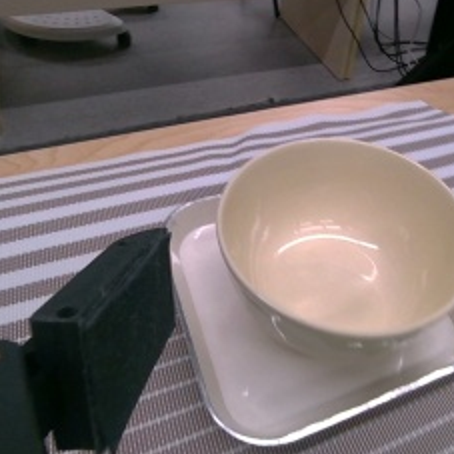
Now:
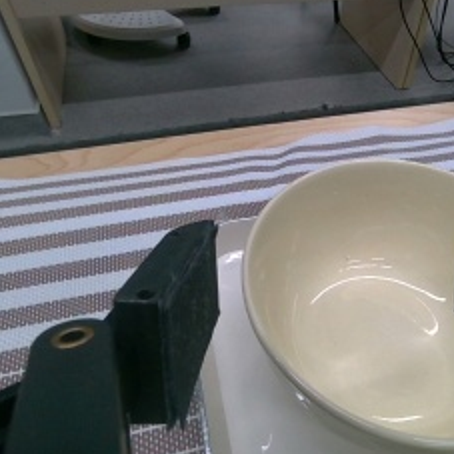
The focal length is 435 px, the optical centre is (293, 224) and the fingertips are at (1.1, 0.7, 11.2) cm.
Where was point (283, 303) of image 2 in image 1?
[252, 260]
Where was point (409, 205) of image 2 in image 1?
[348, 174]
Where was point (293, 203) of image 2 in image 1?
[252, 177]
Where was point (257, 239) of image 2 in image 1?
[225, 211]
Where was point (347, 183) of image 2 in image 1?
[298, 160]
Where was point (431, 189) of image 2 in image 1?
[368, 162]
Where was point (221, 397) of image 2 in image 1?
[204, 339]
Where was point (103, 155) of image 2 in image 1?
[70, 152]
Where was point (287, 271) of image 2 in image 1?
[252, 234]
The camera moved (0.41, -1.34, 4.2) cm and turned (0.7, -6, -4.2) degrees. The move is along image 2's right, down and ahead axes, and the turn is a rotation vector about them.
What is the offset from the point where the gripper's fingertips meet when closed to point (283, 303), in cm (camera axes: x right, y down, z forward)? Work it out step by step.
Match in image 1: (252, 260)
Lens distortion: small
Without the rotation = (252, 260) rotated by (-0.7, 6, 4.2) degrees = (295, 264)
Parallax in y = 264 - 303 = -39 px
Pixels from centre = 264 - 224 = 40 px
Depth = (focal length × move down - pixels from centre × move ahead) / parallax = (435 × (-1.34) - 40 × 4.2) / (-39) = (-582.9 - 168) / (-39) = -750.9 / (-39) = 19.3 cm
Right of the camera = (x - centre x) × depth / focal length = (283 - 293) × 19.3 / 435 = -0.4 cm
Down from the camera = (y - centre y) × depth / focal length = (303 - 224) × 19.3 / 435 = 3.5 cm
Offset = (right, down, depth) - fingertips = (-0.4, 3.5, 19.3) - (1.1, 0.7, 11.2) = (-1.5, 2.8, 8.1) cm
Between the fingers? no
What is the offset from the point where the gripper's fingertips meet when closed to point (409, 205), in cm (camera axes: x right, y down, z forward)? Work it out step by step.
Match in image 1: (348, 174)
Lens distortion: small
Without the rotation = (348, 174) rotated by (-0.7, 6, 4.2) degrees = (398, 184)
Parallax in y = 184 - 205 = -21 px
Pixels from centre = 184 - 224 = -40 px
Depth = (focal length × move down - pixels from centre × move ahead) / parallax = (435 × (-1.34) - (-40) × 4.2) / (-21) = (-582.9 - (-168)) / (-21) = -414.9 / (-21) = 19.8 cm
Right of the camera = (x - centre x) × depth / focal length = (409 - 293) × 19.8 / 435 = 5.3 cm
Down from the camera = (y - centre y) × depth / focal length = (205 - 224) × 19.8 / 435 = -0.9 cm
Offset = (right, down, depth) - fingertips = (5.3, -0.9, 19.8) - (1.1, 0.7, 11.2) = (4.2, -1.6, 8.6) cm
Between the fingers? no
